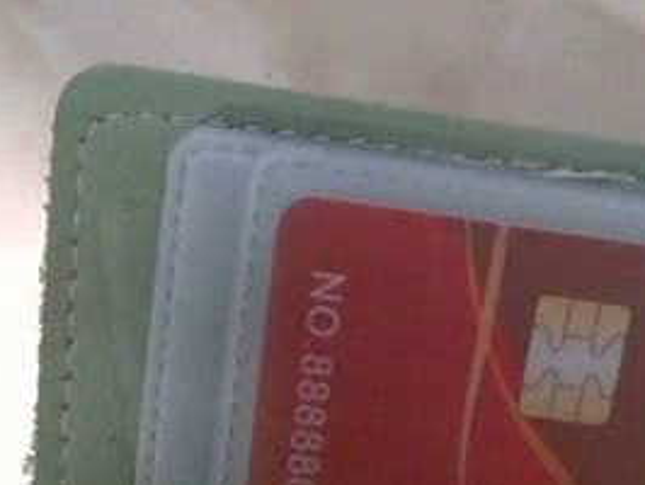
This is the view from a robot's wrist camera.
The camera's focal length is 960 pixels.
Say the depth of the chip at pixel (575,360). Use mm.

about 79 millimetres

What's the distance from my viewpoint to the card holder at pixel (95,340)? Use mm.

about 87 millimetres

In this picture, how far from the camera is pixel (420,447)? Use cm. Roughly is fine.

about 8 centimetres

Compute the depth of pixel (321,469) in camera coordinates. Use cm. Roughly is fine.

about 8 centimetres

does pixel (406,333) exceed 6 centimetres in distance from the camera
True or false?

true

